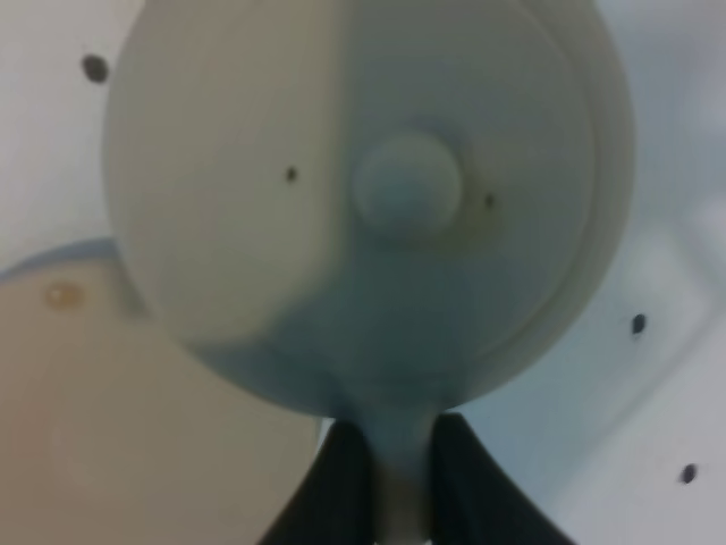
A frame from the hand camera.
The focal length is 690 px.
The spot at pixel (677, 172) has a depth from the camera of 230 mm.
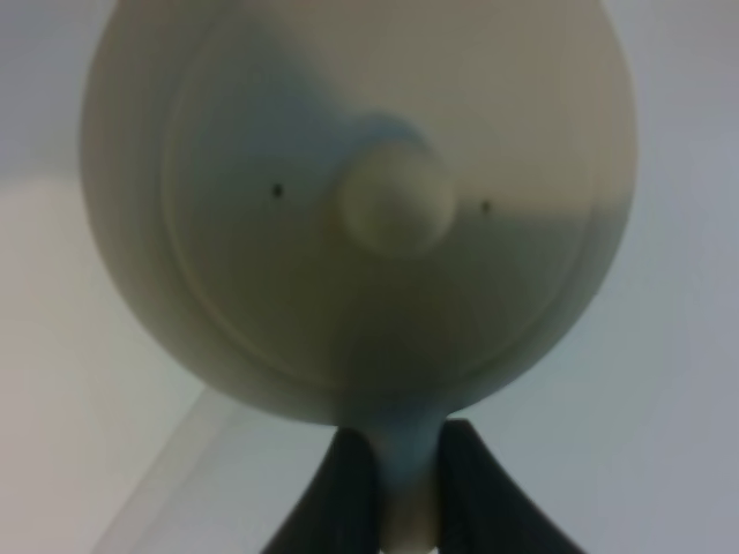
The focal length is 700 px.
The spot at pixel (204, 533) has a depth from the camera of 387 mm.
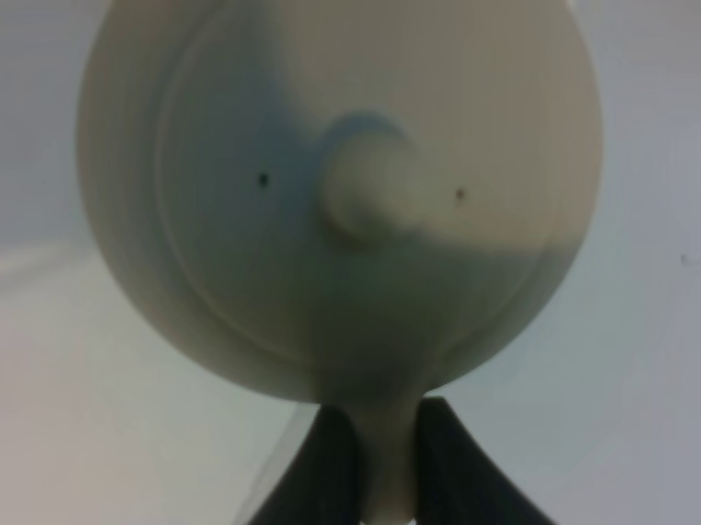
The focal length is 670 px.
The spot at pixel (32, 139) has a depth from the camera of 177 mm.
